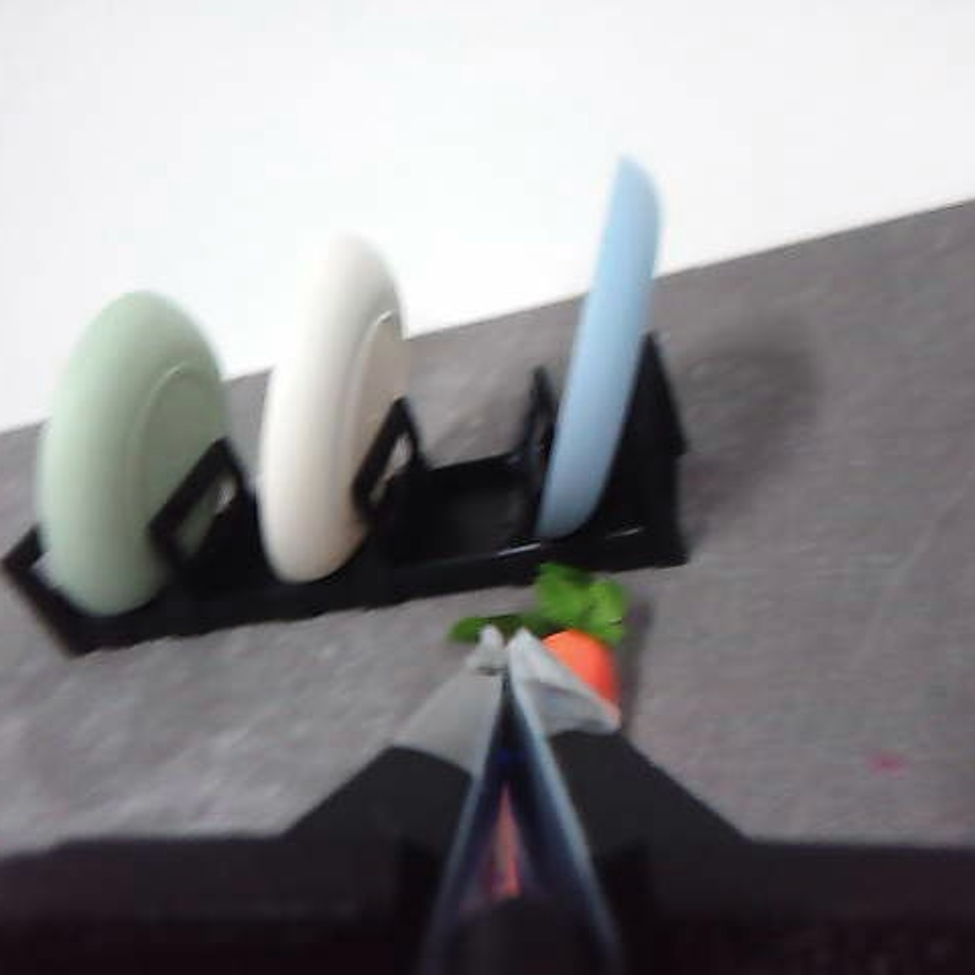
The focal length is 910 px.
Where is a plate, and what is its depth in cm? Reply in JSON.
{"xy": [137, 415], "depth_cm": 49.0}
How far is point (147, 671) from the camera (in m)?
0.54
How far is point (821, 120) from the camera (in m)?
0.69
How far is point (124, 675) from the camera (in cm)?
54.8
